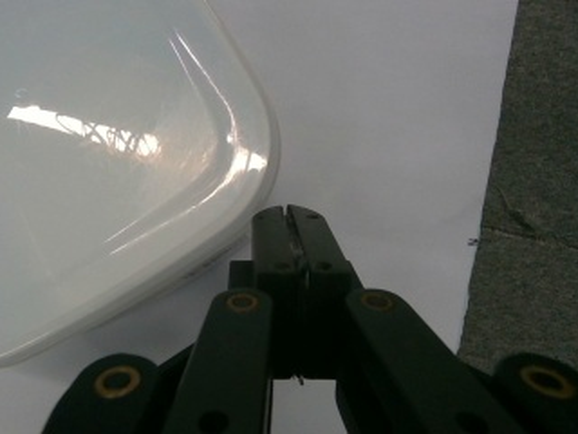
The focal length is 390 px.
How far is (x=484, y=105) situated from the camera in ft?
0.573

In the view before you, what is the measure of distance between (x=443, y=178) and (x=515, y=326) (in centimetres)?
82.5

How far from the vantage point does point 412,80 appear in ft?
0.572

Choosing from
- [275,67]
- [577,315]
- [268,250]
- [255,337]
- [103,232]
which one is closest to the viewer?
[255,337]

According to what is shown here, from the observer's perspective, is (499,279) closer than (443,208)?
No

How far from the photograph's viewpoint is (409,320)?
69mm

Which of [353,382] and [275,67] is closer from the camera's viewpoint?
[353,382]

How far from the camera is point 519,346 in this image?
844mm

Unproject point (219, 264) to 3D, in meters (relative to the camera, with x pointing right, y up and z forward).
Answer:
(-0.029, -0.020, 0.163)

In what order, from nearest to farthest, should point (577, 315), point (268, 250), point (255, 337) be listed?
point (255, 337) < point (268, 250) < point (577, 315)

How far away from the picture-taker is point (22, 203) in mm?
156

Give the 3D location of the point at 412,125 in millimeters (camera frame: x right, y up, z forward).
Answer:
(52, 39, 172)

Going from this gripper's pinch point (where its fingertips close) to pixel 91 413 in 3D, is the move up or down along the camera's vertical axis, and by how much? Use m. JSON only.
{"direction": "down", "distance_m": 0.018}

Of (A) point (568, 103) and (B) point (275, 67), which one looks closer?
(B) point (275, 67)

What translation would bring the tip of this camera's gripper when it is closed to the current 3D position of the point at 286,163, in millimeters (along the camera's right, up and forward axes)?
(0, 29, 55)

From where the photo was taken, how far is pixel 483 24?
7.04 inches

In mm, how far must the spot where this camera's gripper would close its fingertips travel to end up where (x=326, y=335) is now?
39

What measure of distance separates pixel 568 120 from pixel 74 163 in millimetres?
1041

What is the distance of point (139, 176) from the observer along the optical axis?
6.03 inches

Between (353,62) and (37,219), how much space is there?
0.495ft

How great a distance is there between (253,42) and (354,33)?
4.5 cm

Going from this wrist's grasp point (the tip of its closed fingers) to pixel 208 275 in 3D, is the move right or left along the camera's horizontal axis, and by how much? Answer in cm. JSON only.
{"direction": "left", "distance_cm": 3.2}

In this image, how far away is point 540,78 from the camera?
91.9 cm

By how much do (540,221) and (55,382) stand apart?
0.966 metres

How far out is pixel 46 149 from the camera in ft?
0.519

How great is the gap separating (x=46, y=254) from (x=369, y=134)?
14.4 cm

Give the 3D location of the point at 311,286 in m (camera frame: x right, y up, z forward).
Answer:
(0.004, -0.014, 0.078)
